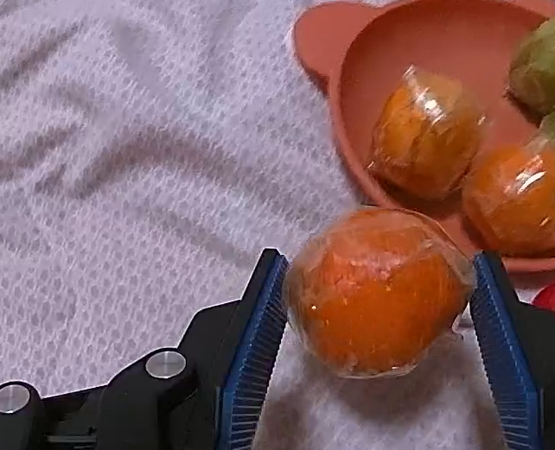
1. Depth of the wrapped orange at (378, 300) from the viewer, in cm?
10.2 centimeters
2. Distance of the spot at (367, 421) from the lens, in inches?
5.8 inches
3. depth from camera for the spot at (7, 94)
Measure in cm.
18.4 centimeters
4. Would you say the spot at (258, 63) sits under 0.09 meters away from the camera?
no
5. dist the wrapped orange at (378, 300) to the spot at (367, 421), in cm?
6.4 centimeters
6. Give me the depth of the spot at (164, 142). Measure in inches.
6.9 inches
